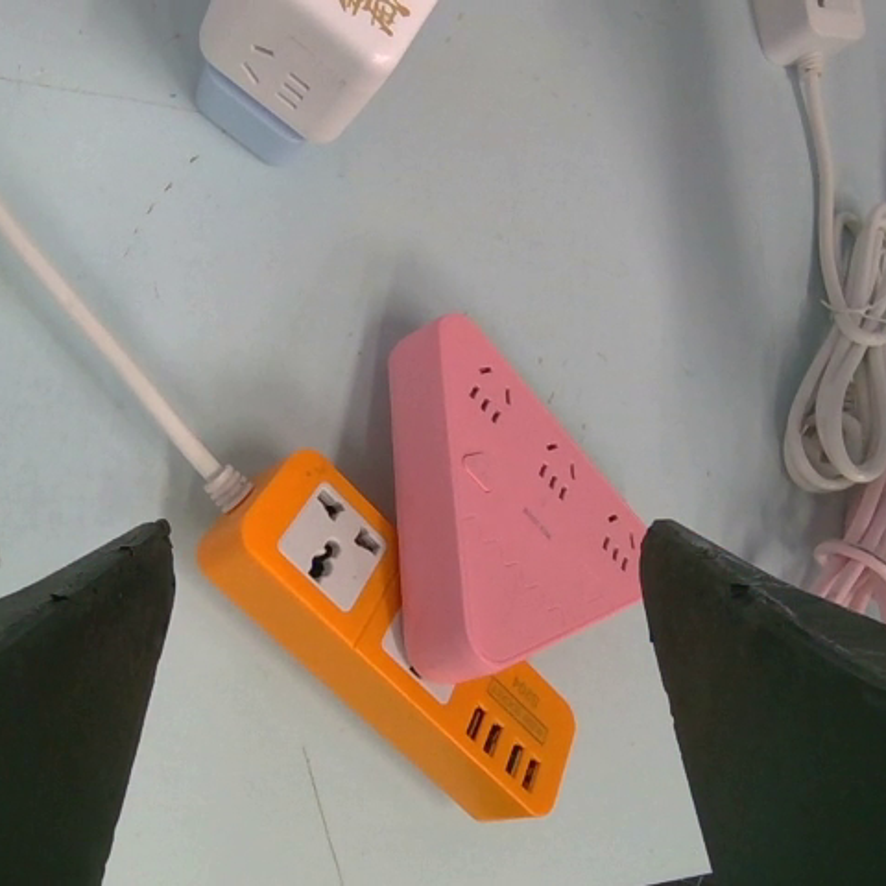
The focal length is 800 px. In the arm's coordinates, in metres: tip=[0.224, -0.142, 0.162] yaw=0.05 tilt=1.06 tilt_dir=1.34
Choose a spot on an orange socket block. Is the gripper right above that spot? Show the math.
Orange socket block: at (480, 730)
Going straight down, the gripper lands at: (250, 545)
Offset right in the picture: about 0.086 m
Offset up in the picture: about -0.065 m
Picture right, in the arm's axes = (cos(yaw), sin(yaw)) = (cos(0.05), sin(0.05)) = (0.999, 0.050)
Picture up, in the arm's axes = (-sin(yaw), cos(yaw)) = (-0.050, 0.999)
Move = offset right * picture right + offset up * picture up = 0.086 * (0.999, 0.050) + (-0.065) * (-0.050, 0.999) = (0.089, -0.061) m
Goal = tip + move = (0.224, -0.142) + (0.089, -0.061) = (0.313, -0.203) m
Distance to move = sqrt(0.089^2 + (-0.061)^2) = 0.108 m
Lined up (within 0.02 m)? 0.108 >= 0.02, so no
